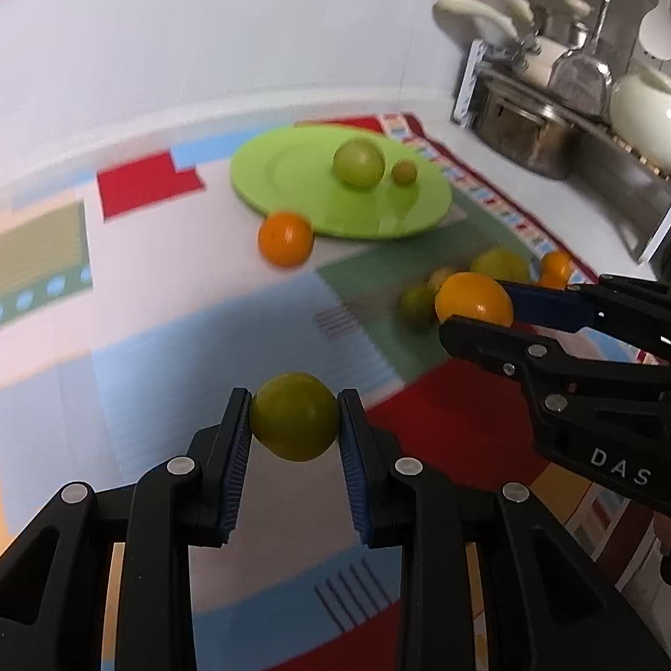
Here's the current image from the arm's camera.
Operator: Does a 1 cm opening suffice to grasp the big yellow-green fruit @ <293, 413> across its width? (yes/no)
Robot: no
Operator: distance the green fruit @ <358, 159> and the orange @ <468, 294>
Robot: 21.1 cm
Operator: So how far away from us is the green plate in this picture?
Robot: 35.0 cm
